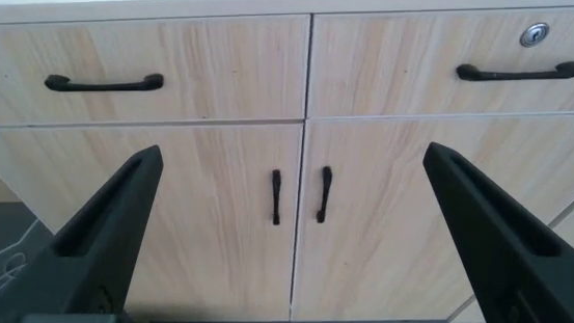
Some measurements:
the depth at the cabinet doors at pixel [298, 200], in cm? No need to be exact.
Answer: 56
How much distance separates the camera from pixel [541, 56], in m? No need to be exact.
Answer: 0.38
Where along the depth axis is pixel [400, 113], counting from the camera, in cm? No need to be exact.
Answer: 43
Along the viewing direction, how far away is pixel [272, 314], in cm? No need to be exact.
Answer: 110
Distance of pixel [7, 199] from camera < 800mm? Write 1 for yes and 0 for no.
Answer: 0
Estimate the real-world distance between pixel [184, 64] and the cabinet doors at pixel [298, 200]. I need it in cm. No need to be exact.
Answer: 30
